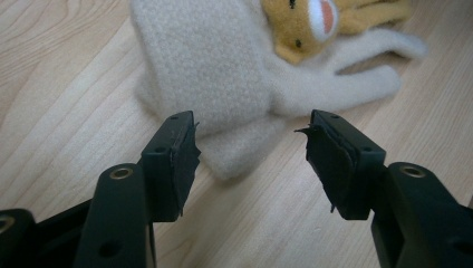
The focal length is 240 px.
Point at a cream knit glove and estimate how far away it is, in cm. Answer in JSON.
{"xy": [219, 75], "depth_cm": 12.4}
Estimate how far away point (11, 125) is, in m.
0.129
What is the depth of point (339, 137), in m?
0.084
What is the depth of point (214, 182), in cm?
13.7
